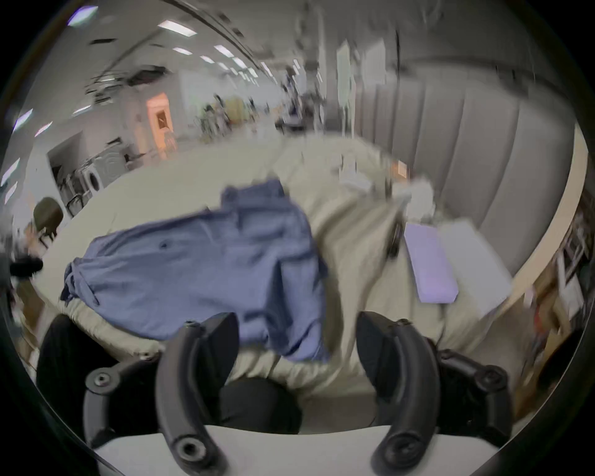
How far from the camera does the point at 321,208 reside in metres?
0.370

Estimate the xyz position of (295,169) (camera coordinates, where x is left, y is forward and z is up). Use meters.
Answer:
(0.007, 0.543, 0.224)

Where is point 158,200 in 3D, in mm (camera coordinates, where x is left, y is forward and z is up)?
(448, 443, 120)

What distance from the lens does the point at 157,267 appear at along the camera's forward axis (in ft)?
0.779

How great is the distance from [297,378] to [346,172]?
1.553ft

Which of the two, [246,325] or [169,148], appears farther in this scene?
[169,148]

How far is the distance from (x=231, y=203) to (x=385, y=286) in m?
0.326

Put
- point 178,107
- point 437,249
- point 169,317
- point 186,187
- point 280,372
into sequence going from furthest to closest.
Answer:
point 178,107 → point 186,187 → point 437,249 → point 169,317 → point 280,372

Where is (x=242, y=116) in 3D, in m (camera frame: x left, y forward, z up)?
(2.136, 5.510, 4.657)

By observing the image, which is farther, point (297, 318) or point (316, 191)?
point (316, 191)

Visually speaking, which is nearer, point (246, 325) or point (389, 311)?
point (246, 325)

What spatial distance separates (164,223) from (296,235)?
0.964 ft

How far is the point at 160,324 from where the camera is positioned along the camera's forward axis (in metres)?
0.170

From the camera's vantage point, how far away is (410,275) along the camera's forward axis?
0.781ft

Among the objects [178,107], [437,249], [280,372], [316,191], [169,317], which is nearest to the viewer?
[280,372]

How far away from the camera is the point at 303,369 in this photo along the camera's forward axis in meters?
0.158

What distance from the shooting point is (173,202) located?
0.425 meters

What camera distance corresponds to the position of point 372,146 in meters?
0.749

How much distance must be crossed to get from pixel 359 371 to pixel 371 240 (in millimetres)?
212

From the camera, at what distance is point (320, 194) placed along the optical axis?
416mm

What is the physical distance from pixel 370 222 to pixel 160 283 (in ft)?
1.295

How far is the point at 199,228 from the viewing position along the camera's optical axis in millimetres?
303

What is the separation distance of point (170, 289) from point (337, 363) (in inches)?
9.66
